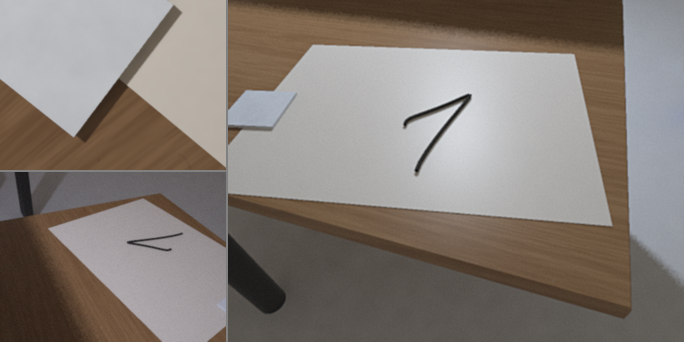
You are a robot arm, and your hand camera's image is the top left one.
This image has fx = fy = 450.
[request] Can you tell how far the surface at (148, 61) is from the camera? Report lengths in m.
[reply] It's roughly 0.263 m from the lens.
[request] What depth would a depth sensor at the camera report for the tile seen at (59, 24)? Report lengths in m.
[reply] The depth is 0.265 m.
[request] What's the z-distance of the surface at (63, 41) from the camera? Report lengths in m.
[reply] It's about 0.266 m away.
